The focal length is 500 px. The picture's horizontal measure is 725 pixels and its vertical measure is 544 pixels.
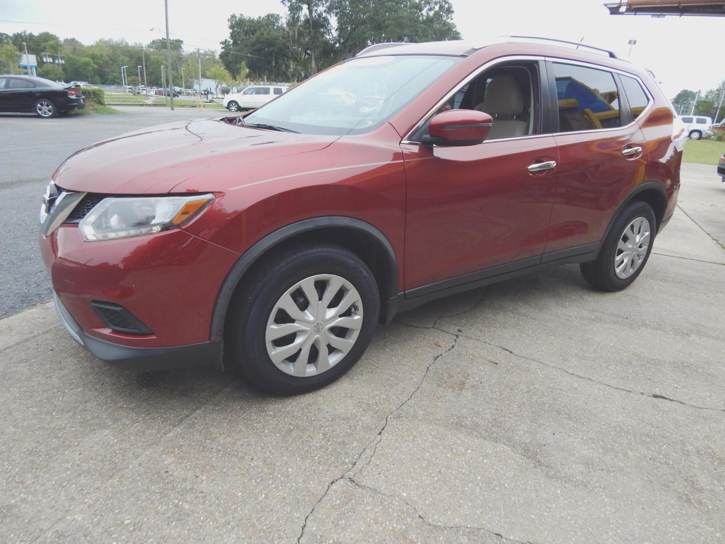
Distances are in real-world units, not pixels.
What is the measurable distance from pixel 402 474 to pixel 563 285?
2851 millimetres

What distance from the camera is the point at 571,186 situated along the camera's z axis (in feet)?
10.7

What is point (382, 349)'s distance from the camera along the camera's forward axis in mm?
2996

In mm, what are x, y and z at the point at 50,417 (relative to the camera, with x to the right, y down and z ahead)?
(-1387, 647, 2205)

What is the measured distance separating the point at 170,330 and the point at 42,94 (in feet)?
63.1

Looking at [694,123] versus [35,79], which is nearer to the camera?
[35,79]

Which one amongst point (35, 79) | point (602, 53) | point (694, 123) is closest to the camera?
point (602, 53)

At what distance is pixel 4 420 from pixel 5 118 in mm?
18517

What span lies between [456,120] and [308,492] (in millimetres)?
1777

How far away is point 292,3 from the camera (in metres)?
45.6

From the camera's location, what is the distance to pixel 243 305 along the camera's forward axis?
2137 mm

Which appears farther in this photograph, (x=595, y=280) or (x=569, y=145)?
(x=595, y=280)

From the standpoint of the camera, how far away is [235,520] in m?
1.75

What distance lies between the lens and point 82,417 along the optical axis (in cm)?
222

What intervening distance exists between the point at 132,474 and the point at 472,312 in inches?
95.0

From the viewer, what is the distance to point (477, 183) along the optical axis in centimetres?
275

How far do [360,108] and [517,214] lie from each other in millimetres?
1141

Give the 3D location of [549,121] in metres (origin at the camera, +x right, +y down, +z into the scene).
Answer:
(1.20, -0.96, 3.18)

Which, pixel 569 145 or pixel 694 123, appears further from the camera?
pixel 694 123

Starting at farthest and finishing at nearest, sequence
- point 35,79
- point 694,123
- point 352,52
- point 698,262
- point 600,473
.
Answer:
point 352,52 → point 694,123 → point 35,79 → point 698,262 → point 600,473

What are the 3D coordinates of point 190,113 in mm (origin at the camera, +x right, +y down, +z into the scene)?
(-9949, -9165, 28656)

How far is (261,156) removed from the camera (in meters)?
2.19

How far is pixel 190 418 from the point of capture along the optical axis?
2.26 metres
